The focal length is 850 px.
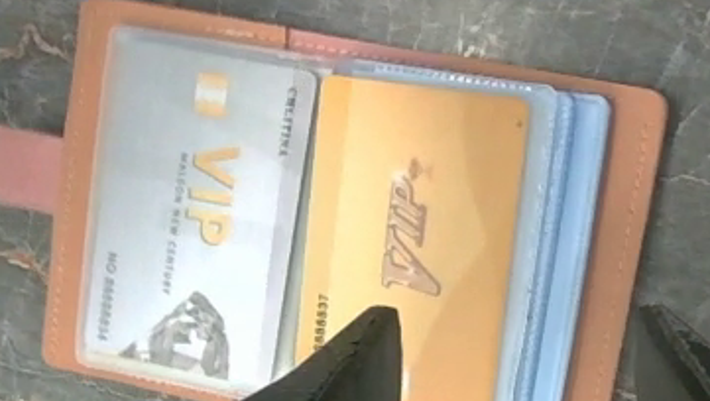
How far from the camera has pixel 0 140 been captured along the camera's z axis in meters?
0.278

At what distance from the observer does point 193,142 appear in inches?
9.62

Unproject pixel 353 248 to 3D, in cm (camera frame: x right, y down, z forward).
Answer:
(0.0, 1.2, 22.0)

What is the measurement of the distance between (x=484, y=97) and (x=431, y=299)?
0.170 feet

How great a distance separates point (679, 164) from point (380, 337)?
0.344 feet

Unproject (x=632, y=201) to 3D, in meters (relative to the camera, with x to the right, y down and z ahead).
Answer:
(0.067, 0.000, 0.199)

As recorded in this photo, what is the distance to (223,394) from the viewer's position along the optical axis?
0.251 meters

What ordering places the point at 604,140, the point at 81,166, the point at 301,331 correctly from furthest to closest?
the point at 81,166, the point at 301,331, the point at 604,140

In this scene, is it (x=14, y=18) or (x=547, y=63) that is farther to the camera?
(x=14, y=18)

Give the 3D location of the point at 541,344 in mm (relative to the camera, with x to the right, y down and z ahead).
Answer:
(46, 36, 204)

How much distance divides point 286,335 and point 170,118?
0.068 meters

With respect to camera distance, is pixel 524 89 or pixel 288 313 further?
pixel 288 313

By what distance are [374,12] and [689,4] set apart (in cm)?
8.1

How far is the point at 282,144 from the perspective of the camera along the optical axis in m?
0.230

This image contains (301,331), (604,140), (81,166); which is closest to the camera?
(604,140)

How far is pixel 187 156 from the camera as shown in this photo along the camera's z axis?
24.6 centimetres

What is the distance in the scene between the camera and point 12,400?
28.3 cm

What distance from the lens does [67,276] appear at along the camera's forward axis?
26.5cm

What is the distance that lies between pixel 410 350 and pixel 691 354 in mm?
113

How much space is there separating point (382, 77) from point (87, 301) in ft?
0.371

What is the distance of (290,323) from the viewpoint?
0.761 ft

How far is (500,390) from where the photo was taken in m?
0.207
